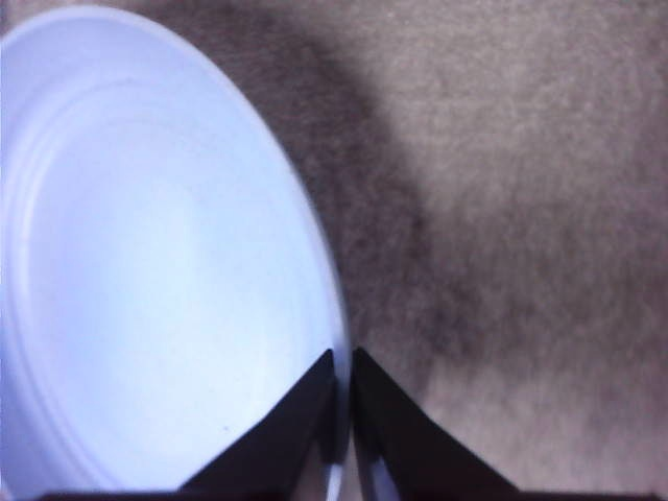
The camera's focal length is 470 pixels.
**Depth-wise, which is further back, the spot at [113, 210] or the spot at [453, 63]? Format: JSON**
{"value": "spot at [113, 210]"}

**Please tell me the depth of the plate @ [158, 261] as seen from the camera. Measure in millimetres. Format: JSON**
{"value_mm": 159}

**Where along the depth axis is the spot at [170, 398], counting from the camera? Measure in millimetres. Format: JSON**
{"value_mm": 163}

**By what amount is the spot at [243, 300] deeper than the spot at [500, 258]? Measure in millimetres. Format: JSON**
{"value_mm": 25}

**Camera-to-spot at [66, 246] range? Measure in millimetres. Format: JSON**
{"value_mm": 178}

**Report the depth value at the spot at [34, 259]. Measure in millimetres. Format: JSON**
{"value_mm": 185}

